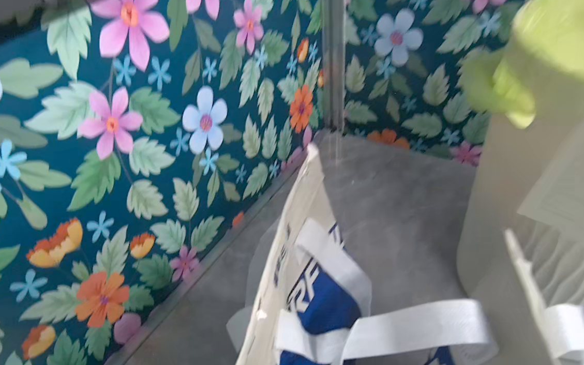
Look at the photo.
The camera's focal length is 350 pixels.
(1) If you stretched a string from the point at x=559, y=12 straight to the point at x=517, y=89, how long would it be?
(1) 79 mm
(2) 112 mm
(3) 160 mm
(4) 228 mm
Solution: (3) 160 mm
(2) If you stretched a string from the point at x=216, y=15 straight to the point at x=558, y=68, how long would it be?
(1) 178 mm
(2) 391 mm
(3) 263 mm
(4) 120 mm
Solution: (2) 391 mm
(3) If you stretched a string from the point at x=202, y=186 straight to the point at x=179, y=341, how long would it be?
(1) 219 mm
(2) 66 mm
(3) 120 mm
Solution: (1) 219 mm
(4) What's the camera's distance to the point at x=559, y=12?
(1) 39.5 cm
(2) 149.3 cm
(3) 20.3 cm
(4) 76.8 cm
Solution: (1) 39.5 cm
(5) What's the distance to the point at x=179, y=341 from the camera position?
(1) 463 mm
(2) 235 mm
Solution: (1) 463 mm
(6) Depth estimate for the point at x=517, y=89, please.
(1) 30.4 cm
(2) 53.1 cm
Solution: (1) 30.4 cm
